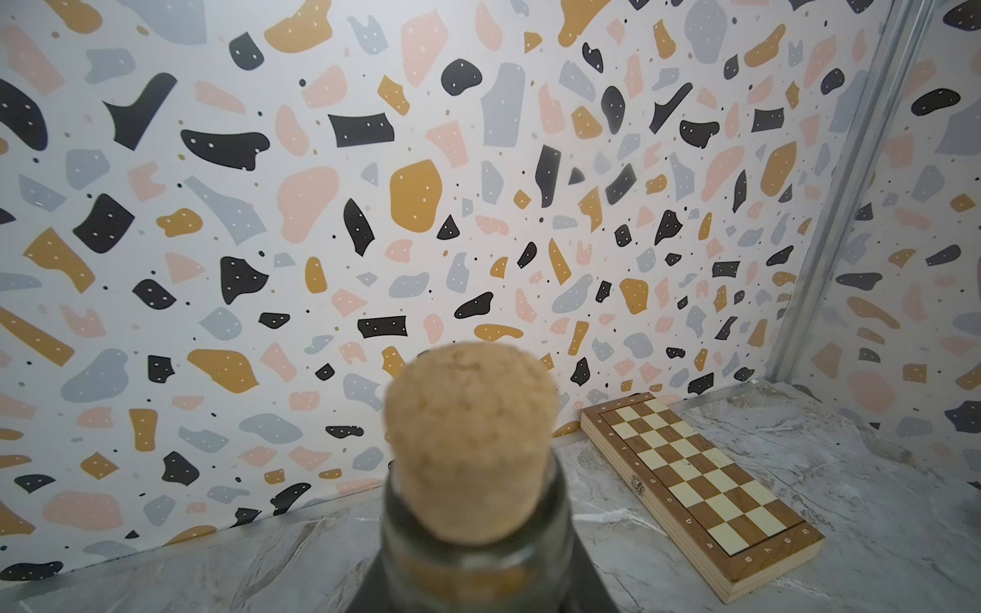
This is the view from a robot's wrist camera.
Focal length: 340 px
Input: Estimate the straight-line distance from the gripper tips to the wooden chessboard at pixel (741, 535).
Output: Distance is 38.3 cm.
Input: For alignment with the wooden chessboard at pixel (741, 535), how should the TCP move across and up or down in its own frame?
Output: Shift 25.5 cm right and 24.3 cm down.
